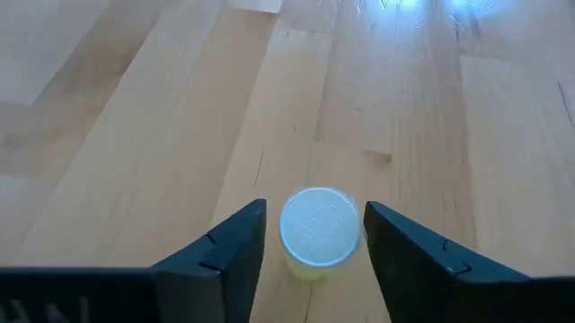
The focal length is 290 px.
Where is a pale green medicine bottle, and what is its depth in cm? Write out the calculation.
Pixel: (320, 228)
Edges: (280, 237), (360, 229)
Apparent size = sqrt((360 - 280)**2 + (237 - 229)**2) = 80 px
Real size ~ 2.5 cm
Distance from the camera = focal length * real size / apparent size = 290 * 2.5 / 80 = 9.1 cm
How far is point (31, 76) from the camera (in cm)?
20.6
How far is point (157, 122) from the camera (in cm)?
18.8
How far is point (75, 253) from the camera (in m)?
0.149
